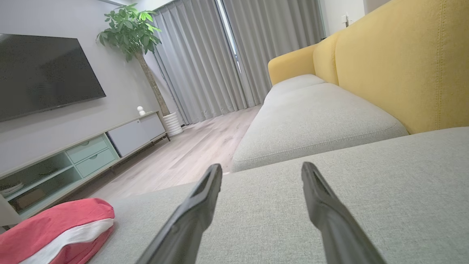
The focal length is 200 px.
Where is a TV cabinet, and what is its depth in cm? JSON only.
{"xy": [81, 153], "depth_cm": 184.9}
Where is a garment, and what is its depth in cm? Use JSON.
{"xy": [53, 234], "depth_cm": 31.5}
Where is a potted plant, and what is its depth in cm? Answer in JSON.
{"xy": [133, 32], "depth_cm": 272.2}
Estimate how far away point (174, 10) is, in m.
3.31
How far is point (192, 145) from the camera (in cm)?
241.0
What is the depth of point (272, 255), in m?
0.23
